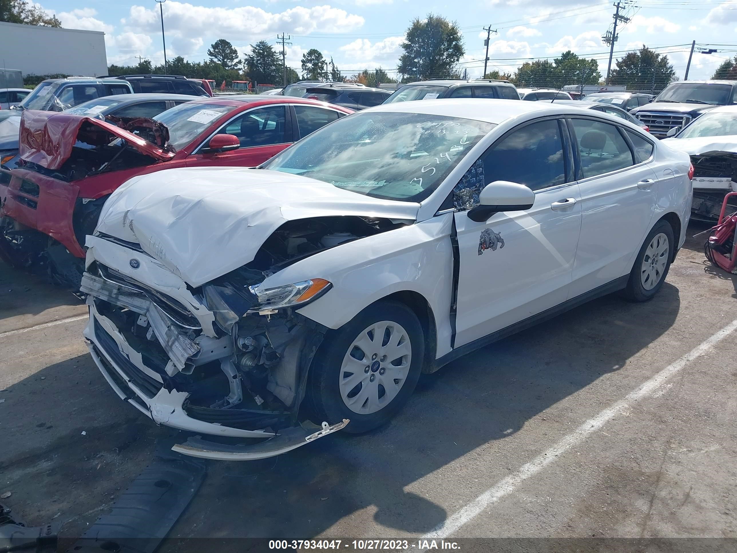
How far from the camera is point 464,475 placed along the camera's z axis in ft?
10.2

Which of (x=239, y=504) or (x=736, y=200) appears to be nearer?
(x=239, y=504)

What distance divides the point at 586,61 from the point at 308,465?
85.7 meters

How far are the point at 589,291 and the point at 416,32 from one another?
2617 inches

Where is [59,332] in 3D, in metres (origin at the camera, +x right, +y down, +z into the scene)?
(-2.62, 0.47, 4.89)

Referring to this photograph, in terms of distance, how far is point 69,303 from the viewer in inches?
219

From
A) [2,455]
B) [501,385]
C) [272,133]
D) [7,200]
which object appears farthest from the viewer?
[272,133]

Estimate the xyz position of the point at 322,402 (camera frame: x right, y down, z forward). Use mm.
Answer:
(-240, 663, 3041)

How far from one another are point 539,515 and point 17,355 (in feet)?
13.0

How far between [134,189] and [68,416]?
1492mm

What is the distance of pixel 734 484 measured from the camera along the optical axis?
3076 millimetres

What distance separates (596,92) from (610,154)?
81.8 ft

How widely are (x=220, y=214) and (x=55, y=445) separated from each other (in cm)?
169

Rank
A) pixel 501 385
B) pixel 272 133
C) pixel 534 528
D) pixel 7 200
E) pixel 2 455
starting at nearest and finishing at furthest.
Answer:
1. pixel 534 528
2. pixel 2 455
3. pixel 501 385
4. pixel 7 200
5. pixel 272 133

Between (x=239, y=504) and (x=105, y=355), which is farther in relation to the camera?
(x=105, y=355)

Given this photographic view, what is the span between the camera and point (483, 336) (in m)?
3.91

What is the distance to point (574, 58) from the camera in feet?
254

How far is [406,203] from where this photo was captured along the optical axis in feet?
11.3

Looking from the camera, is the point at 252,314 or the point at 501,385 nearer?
the point at 252,314

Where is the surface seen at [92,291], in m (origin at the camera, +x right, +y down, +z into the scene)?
(-1.64, 0.09, 3.45)

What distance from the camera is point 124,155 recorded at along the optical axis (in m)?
5.81

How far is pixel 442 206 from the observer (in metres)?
3.50

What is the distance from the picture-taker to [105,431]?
3.48m
